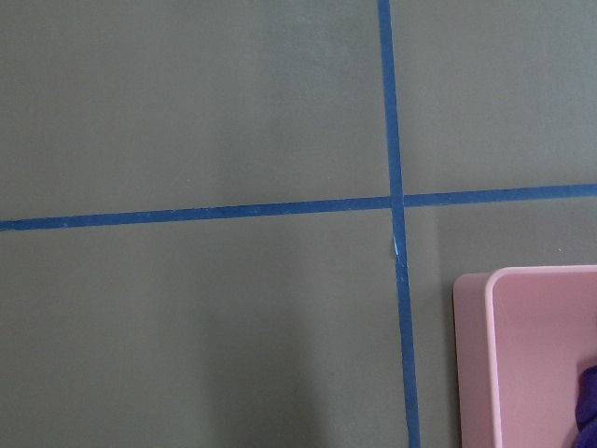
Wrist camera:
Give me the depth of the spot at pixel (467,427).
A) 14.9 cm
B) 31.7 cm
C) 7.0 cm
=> B
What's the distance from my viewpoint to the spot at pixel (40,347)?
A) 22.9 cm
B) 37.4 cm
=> B
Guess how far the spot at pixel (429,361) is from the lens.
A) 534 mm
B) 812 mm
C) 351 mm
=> C
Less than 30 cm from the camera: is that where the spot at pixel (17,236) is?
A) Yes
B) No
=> B
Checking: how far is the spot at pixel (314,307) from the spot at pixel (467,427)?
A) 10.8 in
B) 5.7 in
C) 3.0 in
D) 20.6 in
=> B
